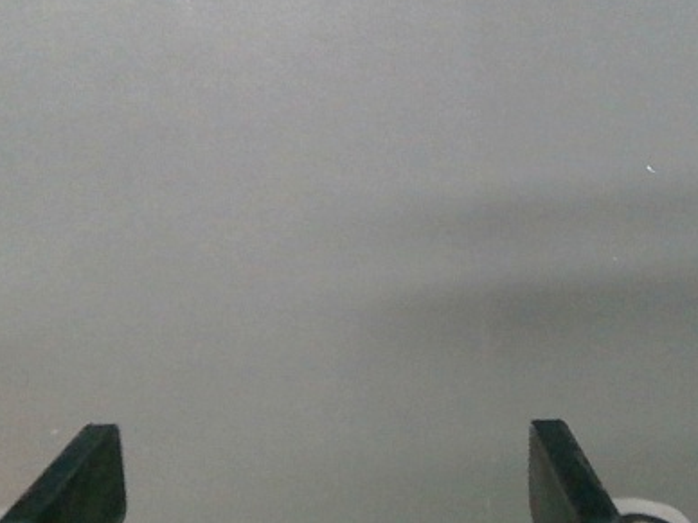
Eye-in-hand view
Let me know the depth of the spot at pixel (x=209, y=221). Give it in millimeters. 563 mm
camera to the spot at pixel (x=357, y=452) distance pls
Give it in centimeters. 62.1 cm
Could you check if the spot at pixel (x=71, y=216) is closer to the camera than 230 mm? no
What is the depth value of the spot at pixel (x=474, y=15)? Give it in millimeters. 509 mm
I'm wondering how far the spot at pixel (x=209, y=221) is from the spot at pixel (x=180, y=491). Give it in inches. 9.8 in
